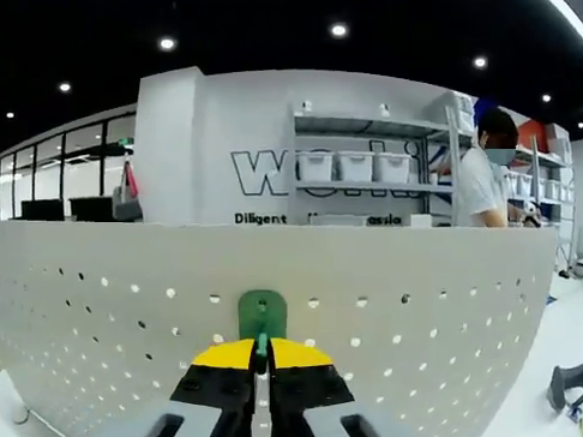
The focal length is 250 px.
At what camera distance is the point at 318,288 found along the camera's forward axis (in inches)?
4.85

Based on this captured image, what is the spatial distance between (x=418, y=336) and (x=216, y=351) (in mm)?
114

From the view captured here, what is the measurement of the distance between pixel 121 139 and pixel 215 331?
3716mm

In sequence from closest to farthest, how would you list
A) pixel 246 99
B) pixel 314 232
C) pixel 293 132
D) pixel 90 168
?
1. pixel 314 232
2. pixel 293 132
3. pixel 246 99
4. pixel 90 168

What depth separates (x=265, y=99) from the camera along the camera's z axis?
2441 millimetres

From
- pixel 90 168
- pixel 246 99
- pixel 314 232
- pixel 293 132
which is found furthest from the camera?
pixel 90 168

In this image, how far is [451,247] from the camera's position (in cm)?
12.1

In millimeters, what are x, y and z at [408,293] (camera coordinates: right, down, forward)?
(64, 40, 123)

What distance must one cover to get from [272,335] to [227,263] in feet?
0.144

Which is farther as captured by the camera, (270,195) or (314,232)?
(270,195)

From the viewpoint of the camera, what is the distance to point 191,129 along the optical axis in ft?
7.166

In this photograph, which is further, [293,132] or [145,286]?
[293,132]

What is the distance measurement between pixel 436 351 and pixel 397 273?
6.8cm

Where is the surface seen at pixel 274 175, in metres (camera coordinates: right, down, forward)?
(-0.167, -0.419, 2.470)

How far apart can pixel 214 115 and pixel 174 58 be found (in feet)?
3.141

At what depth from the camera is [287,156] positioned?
2464 mm

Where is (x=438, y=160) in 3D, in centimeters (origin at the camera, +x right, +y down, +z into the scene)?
(165.0, -63.8, 243.3)

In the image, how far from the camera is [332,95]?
96.95 inches

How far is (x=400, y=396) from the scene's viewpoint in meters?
0.131

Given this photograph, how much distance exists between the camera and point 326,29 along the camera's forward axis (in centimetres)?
208.8

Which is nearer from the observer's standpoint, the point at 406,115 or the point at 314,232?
the point at 314,232

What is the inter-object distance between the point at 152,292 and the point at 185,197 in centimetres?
229.7

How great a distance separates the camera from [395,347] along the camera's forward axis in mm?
127
